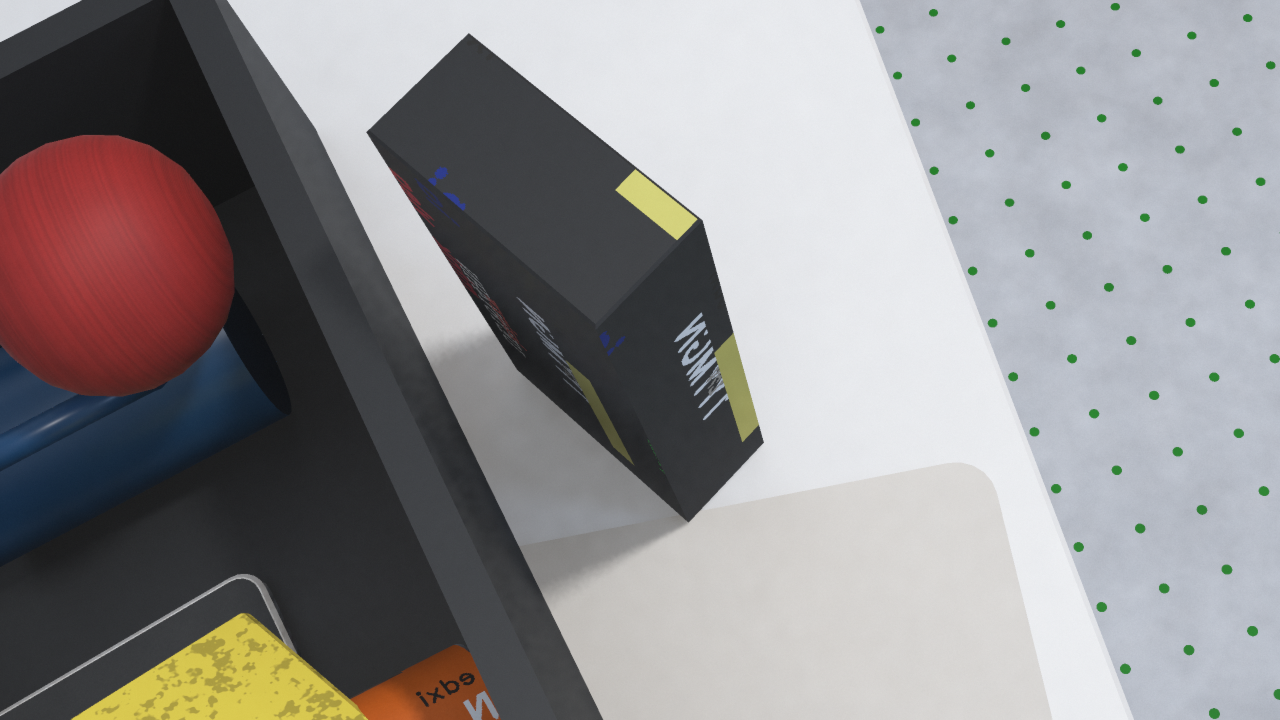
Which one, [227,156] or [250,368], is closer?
[250,368]

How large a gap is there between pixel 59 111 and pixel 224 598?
0.17 metres

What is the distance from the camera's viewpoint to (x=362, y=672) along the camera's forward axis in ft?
1.83

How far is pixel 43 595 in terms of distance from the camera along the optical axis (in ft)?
1.92

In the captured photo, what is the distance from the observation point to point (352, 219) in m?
0.59

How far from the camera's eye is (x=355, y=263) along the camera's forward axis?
52.4 cm

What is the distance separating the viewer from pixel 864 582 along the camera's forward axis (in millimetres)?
547

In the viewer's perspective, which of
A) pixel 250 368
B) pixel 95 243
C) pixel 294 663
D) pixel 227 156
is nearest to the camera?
pixel 95 243

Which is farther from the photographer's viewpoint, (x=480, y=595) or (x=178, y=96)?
(x=178, y=96)

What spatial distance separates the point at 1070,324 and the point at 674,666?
32.54 inches

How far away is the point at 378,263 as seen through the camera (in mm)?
605

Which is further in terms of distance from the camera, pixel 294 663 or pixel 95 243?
pixel 294 663

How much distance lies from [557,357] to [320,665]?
15.1cm

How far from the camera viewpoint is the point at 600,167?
0.41 meters

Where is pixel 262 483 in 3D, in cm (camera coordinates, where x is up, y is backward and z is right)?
(-4.3, -58.9, -13.2)

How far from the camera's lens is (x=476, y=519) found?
1.585ft

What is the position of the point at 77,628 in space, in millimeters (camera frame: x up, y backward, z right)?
(-93, -580, -194)

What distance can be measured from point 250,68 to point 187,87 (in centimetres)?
5.8

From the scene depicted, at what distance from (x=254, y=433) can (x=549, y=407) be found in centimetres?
10.6

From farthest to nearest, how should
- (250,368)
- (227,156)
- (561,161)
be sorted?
(227,156), (250,368), (561,161)

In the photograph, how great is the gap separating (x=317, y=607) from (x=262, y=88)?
0.17 m

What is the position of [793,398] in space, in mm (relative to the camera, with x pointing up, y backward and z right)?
(-13, -574, 52)

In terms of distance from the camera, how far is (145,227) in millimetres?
464
